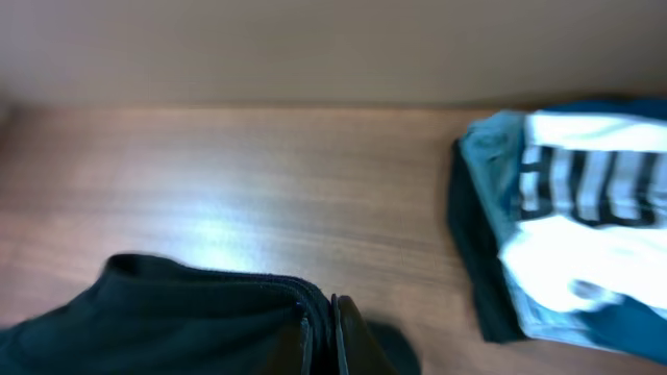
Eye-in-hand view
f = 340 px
the point at (146, 41) vs the point at (125, 152) nearer: the point at (146, 41)
camera range gap the point at (27, 201) over the point at (187, 234): 13 cm
the point at (27, 201) distance from the point at (232, 60): 57 cm
deeper object, the point at (350, 168) vs the point at (59, 85): the point at (59, 85)
depth reading for the point at (232, 60): 53 cm
the point at (187, 234) ↔ the point at (125, 152) distance: 26 cm
